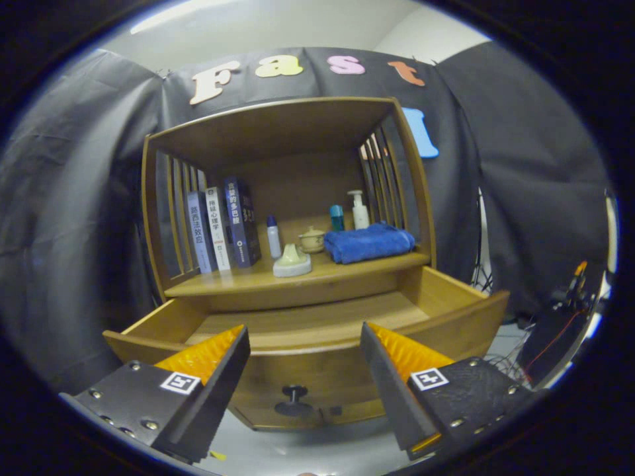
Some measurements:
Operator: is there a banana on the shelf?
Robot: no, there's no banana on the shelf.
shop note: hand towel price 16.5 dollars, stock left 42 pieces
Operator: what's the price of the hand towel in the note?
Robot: the hand towel costs 16.5 dollars.
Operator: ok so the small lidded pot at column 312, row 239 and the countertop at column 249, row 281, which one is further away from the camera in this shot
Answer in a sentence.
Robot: It's the small lidded pot.
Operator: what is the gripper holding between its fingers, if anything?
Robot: it isn't holding anything between its fingers.
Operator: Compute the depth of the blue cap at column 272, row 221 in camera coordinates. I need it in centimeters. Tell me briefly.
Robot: Around 61.8 cm.
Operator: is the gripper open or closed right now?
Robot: it's open
